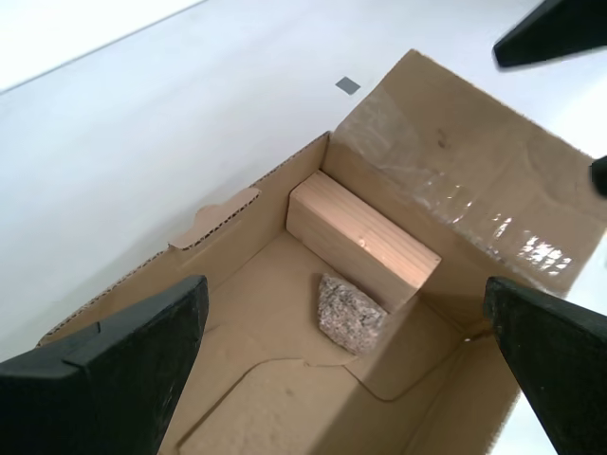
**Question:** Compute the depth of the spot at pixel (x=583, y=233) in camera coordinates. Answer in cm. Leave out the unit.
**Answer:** 22.4

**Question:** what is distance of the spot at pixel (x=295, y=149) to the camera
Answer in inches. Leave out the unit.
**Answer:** 16.0

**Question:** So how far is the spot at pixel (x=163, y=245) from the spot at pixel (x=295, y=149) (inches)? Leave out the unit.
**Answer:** 6.7

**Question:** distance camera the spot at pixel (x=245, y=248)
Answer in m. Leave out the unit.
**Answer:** 0.309

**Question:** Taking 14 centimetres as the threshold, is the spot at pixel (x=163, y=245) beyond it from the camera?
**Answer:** yes

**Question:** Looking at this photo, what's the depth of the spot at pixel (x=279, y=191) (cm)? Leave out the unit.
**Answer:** 28.4

